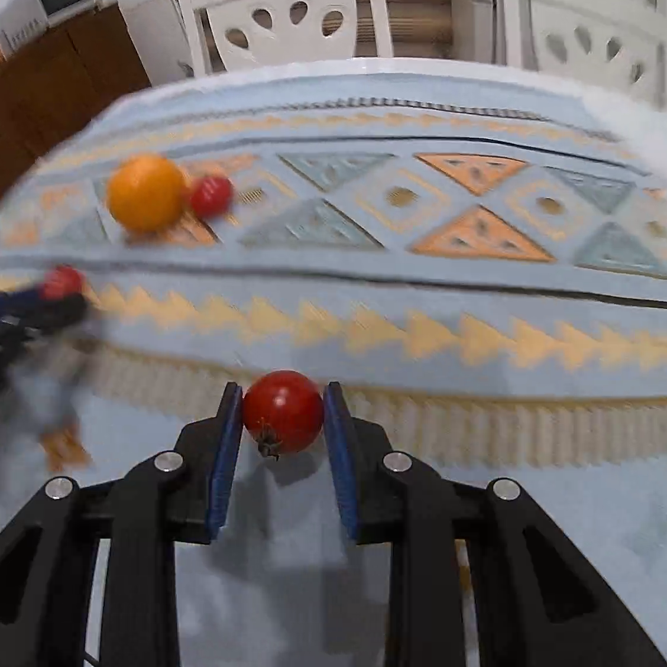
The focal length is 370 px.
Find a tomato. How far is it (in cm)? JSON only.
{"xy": [281, 410], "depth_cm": 10.9}
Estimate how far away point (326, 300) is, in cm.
18.4
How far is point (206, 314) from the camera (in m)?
0.196
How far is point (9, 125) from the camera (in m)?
0.903
